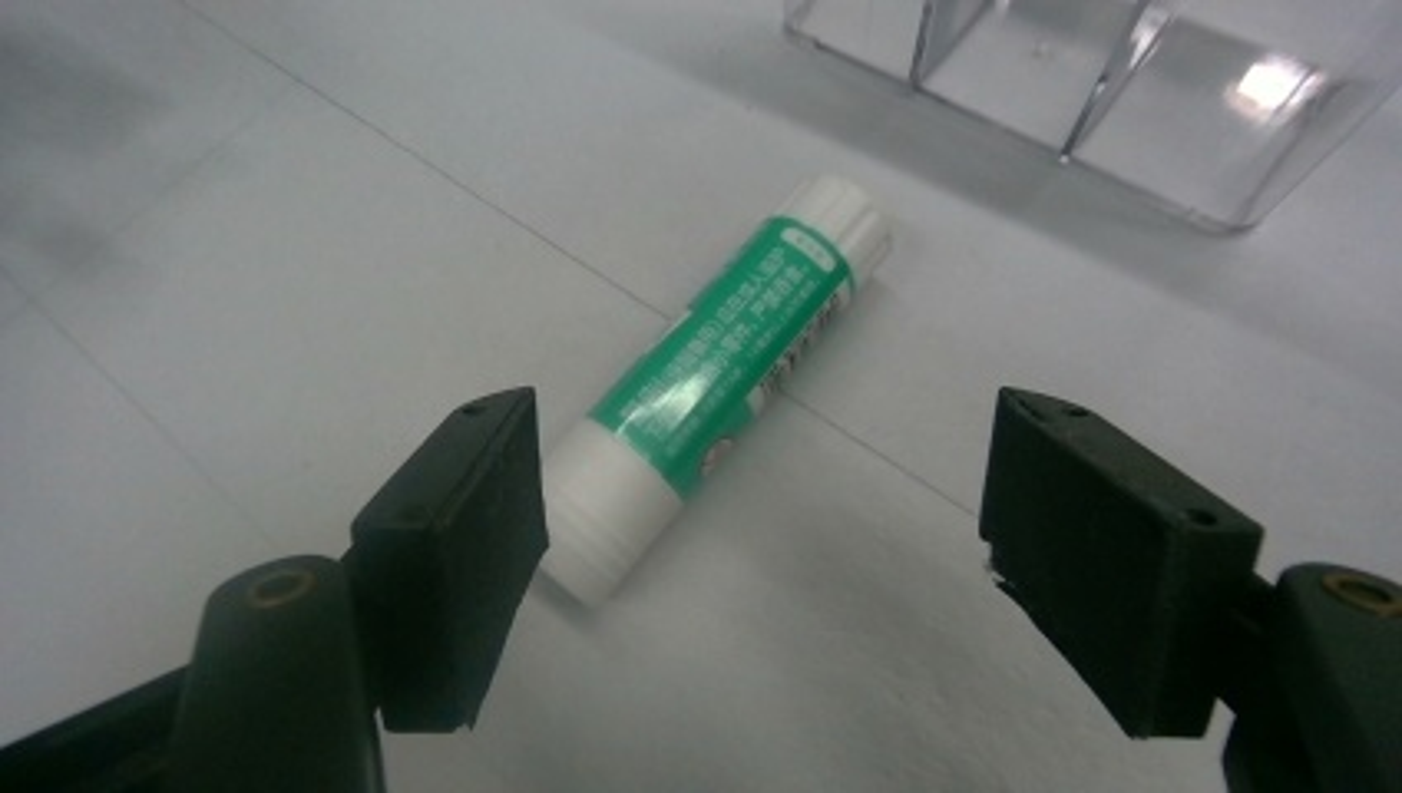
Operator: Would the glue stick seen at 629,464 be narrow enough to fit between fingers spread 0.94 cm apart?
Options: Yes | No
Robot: No
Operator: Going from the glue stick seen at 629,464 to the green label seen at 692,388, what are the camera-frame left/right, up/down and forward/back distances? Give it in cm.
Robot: Right: 1.1 cm / up: 1.3 cm / forward: 0.4 cm.
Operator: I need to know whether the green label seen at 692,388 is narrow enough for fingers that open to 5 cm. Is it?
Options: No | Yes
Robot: Yes
